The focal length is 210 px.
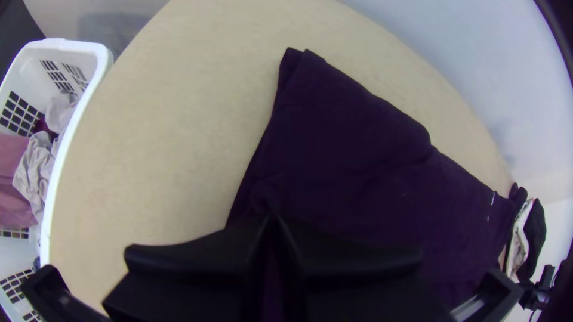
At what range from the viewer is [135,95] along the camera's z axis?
15.1 centimetres

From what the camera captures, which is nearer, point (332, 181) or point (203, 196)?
point (203, 196)

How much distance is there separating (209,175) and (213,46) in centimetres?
12.8

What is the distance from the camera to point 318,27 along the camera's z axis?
0.211m

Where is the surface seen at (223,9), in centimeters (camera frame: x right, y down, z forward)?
(-5.8, -18.5, 18.9)

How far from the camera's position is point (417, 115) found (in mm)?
220

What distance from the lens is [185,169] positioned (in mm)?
150

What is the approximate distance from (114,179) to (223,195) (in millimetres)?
97

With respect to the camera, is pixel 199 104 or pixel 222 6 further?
pixel 222 6

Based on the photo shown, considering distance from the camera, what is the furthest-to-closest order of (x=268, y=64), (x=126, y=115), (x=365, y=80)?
1. (x=365, y=80)
2. (x=268, y=64)
3. (x=126, y=115)

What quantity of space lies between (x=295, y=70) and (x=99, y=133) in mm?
190

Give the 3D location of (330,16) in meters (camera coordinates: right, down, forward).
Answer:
(0.081, -0.206, 0.222)

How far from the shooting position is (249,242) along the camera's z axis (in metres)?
0.064

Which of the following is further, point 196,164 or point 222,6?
point 222,6

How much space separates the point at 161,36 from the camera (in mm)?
167

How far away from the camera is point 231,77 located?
0.173 m

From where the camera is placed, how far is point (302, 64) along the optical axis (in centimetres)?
17.1

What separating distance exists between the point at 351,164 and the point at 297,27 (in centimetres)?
17.0

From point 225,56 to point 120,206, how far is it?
16.4cm

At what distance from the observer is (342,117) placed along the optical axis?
0.579 ft

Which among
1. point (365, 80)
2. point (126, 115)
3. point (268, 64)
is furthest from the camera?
point (365, 80)

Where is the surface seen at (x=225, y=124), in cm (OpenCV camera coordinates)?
(-3.8, -3.3, 16.3)

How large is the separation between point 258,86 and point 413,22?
0.313m
